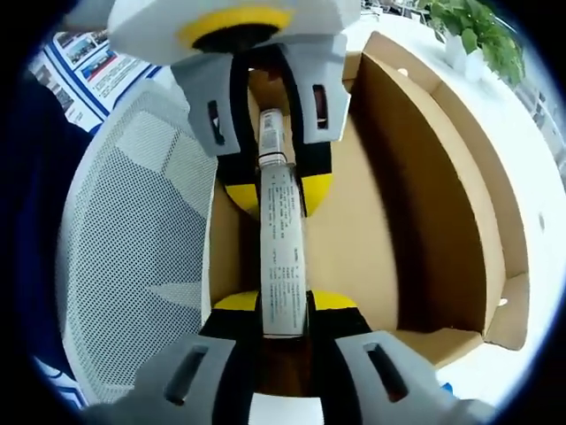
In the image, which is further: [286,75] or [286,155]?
[286,155]

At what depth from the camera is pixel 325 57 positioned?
0.067 meters

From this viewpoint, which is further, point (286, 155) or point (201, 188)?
point (201, 188)

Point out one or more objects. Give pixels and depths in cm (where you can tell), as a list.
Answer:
- potted plant (473, 31)
- tube (283, 257): 11.3 cm

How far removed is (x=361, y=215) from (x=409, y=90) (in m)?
0.138

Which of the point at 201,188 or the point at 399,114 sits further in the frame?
the point at 201,188

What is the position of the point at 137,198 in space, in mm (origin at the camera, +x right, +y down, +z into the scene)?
(-176, -13, 173)

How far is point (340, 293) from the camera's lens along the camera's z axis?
14.7cm

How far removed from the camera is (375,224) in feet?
0.528

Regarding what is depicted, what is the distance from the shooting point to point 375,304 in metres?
0.134

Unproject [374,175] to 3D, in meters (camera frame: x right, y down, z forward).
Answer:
(0.097, -0.036, 0.179)

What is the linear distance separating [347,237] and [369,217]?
3.0cm

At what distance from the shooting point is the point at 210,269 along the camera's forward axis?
0.300ft

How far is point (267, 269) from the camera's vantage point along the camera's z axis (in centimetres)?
11.1

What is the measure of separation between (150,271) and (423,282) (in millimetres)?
277

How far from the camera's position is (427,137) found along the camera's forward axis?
0.331 feet

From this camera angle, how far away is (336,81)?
7.7 cm

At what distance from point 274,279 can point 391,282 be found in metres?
0.108
